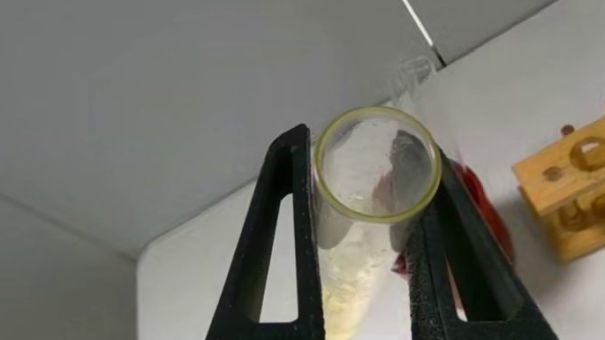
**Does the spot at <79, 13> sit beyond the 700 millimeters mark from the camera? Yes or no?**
no

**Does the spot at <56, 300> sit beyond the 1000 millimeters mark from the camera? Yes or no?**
no

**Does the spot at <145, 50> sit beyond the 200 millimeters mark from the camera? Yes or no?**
yes

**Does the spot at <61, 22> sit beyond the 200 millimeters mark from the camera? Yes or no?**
yes

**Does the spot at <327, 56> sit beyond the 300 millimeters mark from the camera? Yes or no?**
yes

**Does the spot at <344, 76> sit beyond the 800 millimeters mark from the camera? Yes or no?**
no

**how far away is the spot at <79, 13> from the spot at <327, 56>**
201 millimeters

